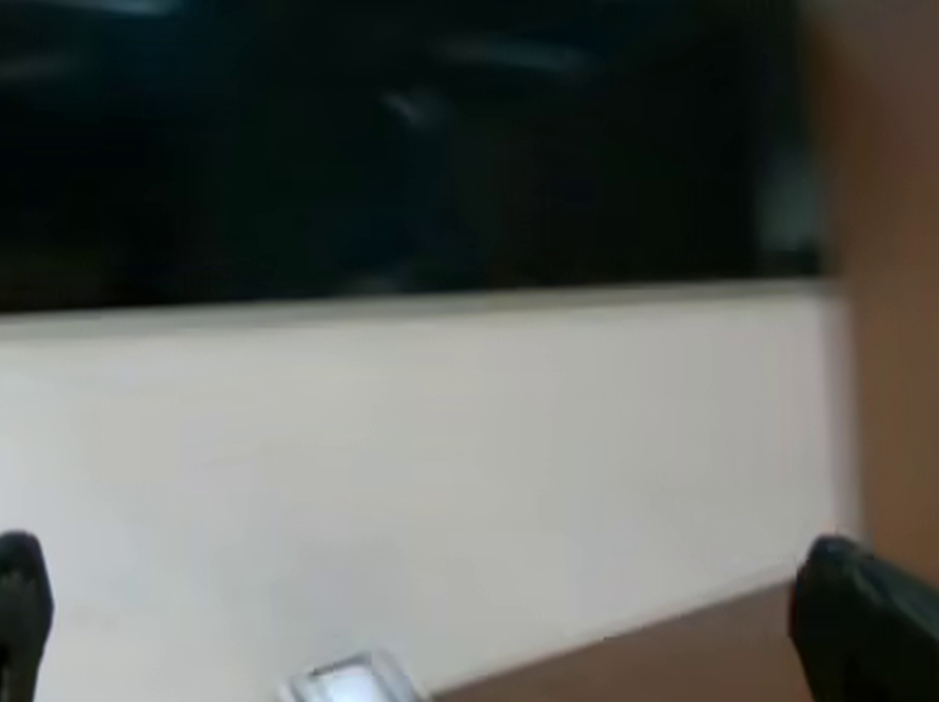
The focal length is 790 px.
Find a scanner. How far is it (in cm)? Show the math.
Pixel: (351, 695)
Opposite edges: (281, 692), (421, 692)
Apparent size = 421 - 281 = 140 px
Real size ~ 10.9 cm
Distance = focal length * real size / apparent size = 790 * 10.9 / 140 = 61.5 cm
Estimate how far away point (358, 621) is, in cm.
70.8
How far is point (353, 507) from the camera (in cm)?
70.3
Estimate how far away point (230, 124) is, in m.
0.646
